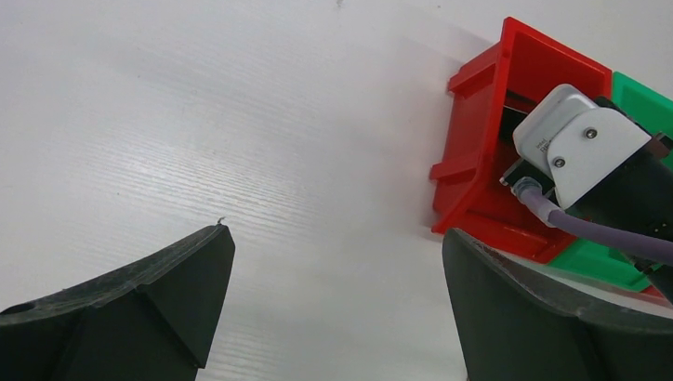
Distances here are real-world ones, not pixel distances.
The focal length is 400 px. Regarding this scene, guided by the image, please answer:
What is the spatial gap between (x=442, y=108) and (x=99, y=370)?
357 millimetres

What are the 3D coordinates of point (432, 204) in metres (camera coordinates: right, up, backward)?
(0.088, -0.013, -0.364)

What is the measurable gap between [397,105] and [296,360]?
0.23 m

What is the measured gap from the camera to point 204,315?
0.12m

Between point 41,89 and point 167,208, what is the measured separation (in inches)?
4.57

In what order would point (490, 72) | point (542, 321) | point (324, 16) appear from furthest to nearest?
point (324, 16) → point (490, 72) → point (542, 321)

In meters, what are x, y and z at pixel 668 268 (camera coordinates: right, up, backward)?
(0.190, -0.044, -0.223)

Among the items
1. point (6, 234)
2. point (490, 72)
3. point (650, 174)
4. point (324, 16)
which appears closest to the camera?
point (650, 174)

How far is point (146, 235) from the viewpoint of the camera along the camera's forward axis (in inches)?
11.36

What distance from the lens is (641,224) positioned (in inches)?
9.01

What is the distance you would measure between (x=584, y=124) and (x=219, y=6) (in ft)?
0.91

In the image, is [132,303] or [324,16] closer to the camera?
[132,303]

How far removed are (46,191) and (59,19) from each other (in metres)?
0.12

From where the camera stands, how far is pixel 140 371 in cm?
8.8

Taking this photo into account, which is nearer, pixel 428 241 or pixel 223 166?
pixel 223 166

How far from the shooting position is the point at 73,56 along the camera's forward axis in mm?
288

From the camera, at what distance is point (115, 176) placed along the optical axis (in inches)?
11.32

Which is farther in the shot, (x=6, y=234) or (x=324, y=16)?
(x=324, y=16)

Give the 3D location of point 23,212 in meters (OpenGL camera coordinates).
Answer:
(-0.205, -0.014, -0.268)

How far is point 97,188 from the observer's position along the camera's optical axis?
0.928 ft

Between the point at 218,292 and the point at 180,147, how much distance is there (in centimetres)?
19.5

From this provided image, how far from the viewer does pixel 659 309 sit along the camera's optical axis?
0.44 m

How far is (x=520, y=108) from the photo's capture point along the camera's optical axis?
1.307 ft
